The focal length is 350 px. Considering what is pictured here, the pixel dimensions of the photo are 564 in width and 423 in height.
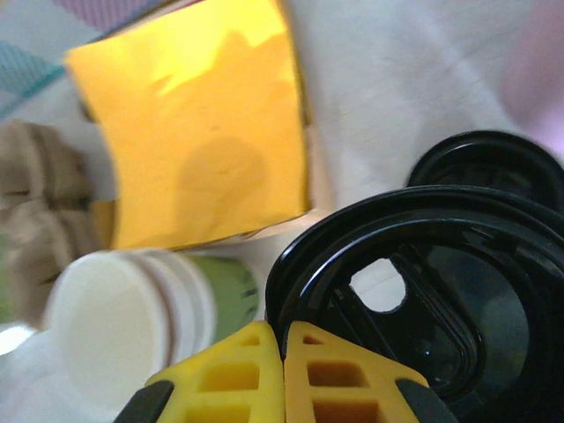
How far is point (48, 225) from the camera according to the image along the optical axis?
329 millimetres

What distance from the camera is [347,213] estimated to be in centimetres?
9.6

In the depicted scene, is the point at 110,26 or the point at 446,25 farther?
the point at 110,26

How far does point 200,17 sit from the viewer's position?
27.6cm

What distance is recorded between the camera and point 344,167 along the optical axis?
283 mm

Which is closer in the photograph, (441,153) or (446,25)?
(441,153)

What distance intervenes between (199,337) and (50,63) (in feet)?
1.448

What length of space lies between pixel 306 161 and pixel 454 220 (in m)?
0.163

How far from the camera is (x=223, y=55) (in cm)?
29.0

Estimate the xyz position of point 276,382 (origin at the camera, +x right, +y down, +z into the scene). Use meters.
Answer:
(0.000, 0.030, 0.062)

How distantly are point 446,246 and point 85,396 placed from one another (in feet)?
0.669

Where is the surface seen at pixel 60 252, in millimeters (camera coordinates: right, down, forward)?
(-195, 36, 307)

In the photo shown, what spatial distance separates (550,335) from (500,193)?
4.1cm

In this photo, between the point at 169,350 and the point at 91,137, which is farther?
the point at 91,137

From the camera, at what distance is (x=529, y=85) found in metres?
0.195

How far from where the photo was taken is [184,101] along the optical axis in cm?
30.4

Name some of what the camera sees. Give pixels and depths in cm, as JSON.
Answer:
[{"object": "flat round black plastic lid", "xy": [397, 292], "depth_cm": 26.2}]

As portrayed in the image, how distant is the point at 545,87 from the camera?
17.9 cm
